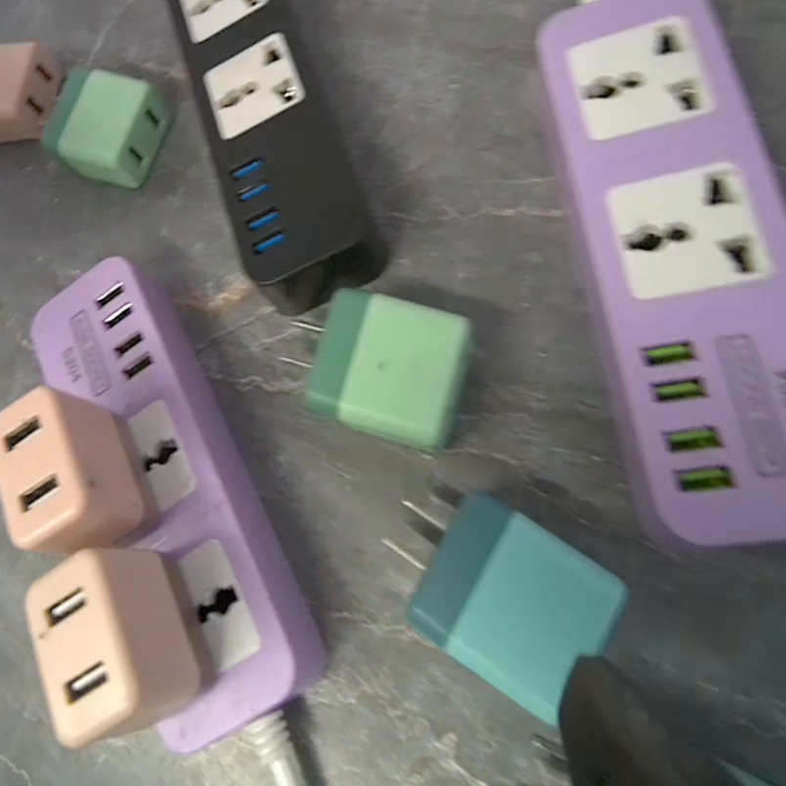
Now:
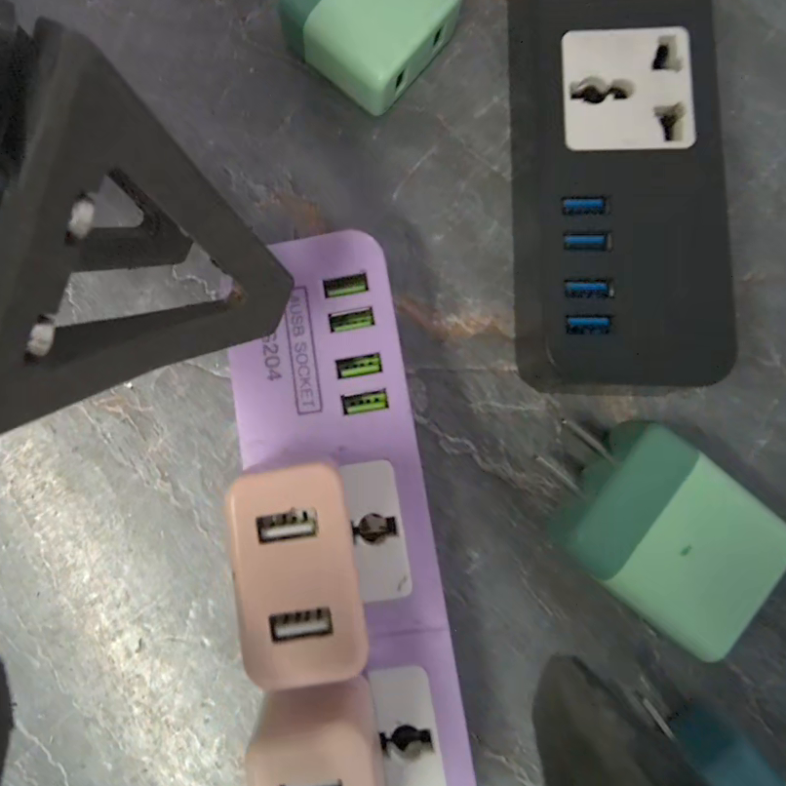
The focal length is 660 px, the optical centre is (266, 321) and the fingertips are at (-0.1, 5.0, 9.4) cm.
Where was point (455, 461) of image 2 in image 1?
[251, 395]
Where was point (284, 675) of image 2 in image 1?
[31, 530]
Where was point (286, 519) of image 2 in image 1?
[23, 429]
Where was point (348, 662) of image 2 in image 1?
[71, 506]
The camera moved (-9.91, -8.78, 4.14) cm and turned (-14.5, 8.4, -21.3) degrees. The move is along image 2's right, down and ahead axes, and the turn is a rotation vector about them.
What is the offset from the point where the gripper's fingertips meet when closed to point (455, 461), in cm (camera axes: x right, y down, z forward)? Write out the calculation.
Match in image 1: (251, 395)
Lens distortion: small
Without the rotation = (251, 395) rotated by (14.5, -8.4, 21.3) degrees = (159, 201)
Disparity in x = 159 - 455 = -296 px
Pixels from centre = 159 - 266 = -107 px
Depth = (focal length · move right - pixels from centre · move ahead) / disparity = (660 · (-9.91) - (-107) · 4.14) / (-296) = (-6540.6 - (-442.98)) / (-296) = -6097.62 / (-296) = 20.6 cm
Right of the camera ≈ 5.9 cm
Down from the camera ≈ 4.1 cm
From the fingertips = (right, down, depth) - fingertips = (5.9, 4.1, 20.6) - (-0.1, 5.0, 9.4) = (6.0, -0.9, 11.2) cm
Between the fingers? no
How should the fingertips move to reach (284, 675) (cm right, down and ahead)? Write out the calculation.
Match in image 1: (31, 530)
Lens distortion: small
Without the rotation = (31, 530) rotated by (14.5, -8.4, 21.3) degrees = (-107, 248)
Disparity in y = 248 - 675 = -427 px
Pixels from centre = 248 - 321 = -73 px
Depth = (focal length · move down - pixels from centre · move ahead) / disparity = (660 · (-8.78) - (-73) · 4.14) / (-427) = (-5794.8 - (-302.22)) / (-427) = -5492.58 / (-427) = 12.9 cm
Right of the camera ≈ 0.3 cm
Down from the camera ≈ 6.5 cm
From the fingertips = (right, down, depth) - fingertips = (0.3, 6.5, 12.9) - (-0.1, 5.0, 9.4) = (0.4, 1.5, 3.5) cm
Between the fingers? no
